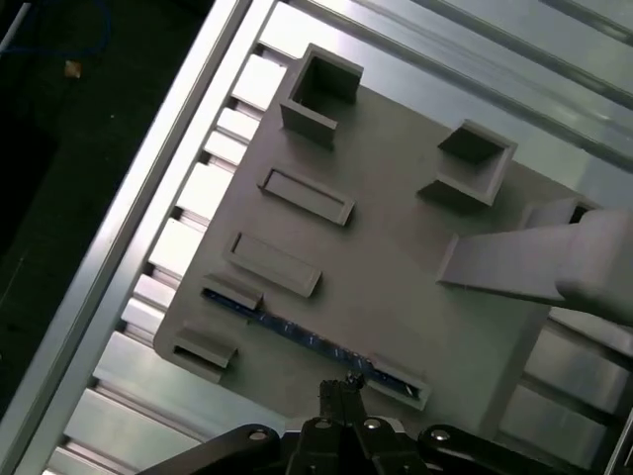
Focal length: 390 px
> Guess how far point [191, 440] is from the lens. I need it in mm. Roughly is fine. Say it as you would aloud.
Two hundred forty-two millimetres
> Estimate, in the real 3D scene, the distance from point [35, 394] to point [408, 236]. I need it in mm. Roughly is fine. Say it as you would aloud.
Two hundred fifty-two millimetres
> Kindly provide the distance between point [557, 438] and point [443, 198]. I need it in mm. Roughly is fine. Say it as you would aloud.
One hundred seventy-four millimetres
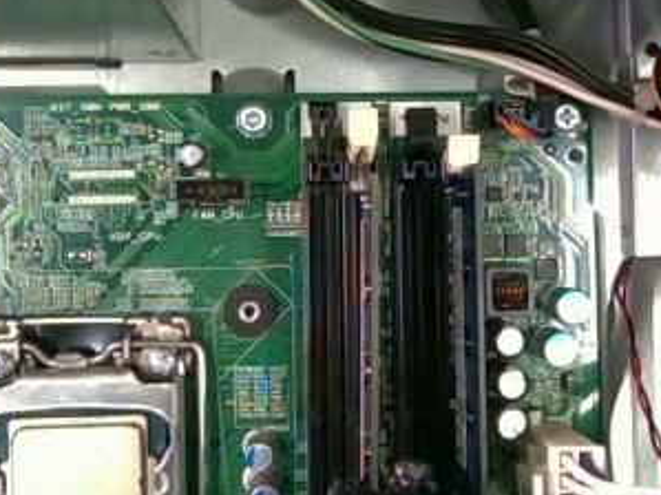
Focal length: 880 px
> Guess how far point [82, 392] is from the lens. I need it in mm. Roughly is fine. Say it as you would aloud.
One hundred ninety-five millimetres
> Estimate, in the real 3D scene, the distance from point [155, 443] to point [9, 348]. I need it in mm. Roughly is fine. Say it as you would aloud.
Thirty-nine millimetres
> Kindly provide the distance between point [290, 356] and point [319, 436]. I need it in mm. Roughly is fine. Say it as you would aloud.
Nineteen millimetres
